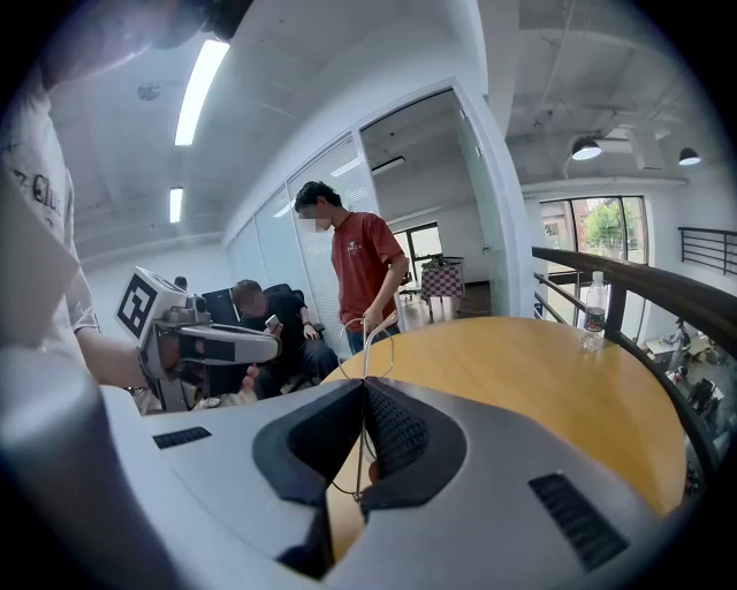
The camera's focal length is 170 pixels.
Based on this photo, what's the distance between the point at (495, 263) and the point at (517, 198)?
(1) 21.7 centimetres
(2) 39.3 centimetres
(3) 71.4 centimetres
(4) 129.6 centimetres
3
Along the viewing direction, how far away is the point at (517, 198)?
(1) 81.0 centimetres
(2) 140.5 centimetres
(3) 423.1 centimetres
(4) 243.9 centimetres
1
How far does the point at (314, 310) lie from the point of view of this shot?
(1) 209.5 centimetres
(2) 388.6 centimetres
1
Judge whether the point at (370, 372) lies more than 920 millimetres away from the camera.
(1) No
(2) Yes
1
